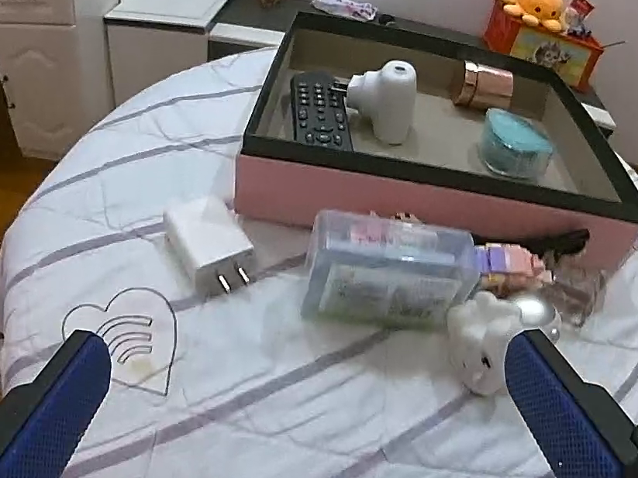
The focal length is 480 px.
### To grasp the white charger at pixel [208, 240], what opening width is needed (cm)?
4.0

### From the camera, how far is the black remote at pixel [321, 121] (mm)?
370

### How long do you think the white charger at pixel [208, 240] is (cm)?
6.0

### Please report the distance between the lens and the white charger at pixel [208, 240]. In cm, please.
27.5

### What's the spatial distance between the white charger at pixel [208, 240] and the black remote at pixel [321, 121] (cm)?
14.5

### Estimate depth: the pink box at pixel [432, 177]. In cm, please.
27.5

